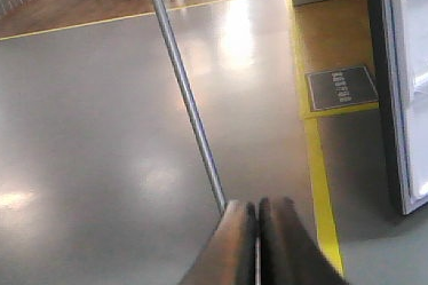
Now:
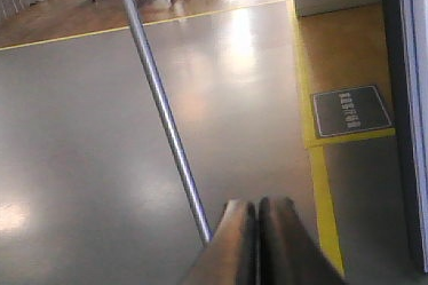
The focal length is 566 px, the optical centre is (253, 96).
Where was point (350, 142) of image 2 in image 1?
[341, 114]
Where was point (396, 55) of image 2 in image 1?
[376, 22]
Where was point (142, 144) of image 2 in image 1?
[149, 120]
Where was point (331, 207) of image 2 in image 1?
[323, 168]
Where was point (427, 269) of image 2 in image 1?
[405, 212]
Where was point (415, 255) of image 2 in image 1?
[395, 201]
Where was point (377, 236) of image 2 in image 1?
[363, 190]
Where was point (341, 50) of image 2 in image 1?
[334, 35]
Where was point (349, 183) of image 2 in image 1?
[339, 148]
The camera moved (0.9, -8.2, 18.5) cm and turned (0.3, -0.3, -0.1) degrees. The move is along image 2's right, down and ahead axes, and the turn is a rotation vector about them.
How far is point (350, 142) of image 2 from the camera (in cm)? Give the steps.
Same point in image 1: (341, 114)
Lens distortion: small
Corrected for the turn = (341, 114) rotated by (-0.3, 0.3, 0.1) degrees = (344, 117)
Shift in y = 117 - 142 = -25 px
Pixels from centre = 117 - 96 = 21 px
Depth = (focal length * move down - pixels from centre * move ahead) / shift = (566 * (-8.2) - 21 * 18.5) / (-25) = (-4641.2 - 388.5) / (-25) = -5029.7 / (-25) = 201.2 cm
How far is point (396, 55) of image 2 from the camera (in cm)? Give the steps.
Same point in image 1: (376, 22)
Lens distortion: small
Corrected for the turn = (376, 22) rotated by (-0.3, 0.3, 0.1) degrees = (379, 25)
Shift in y = 25 - 55 = -30 px
Pixels from centre = 25 - 96 = -71 px
Depth = (focal length * move down - pixels from centre * move ahead) / shift = (566 * (-8.2) - (-71) * 18.5) / (-30) = (-4641.2 - (-1313.5)) / (-30) = -3327.7 / (-30) = 110.9 cm
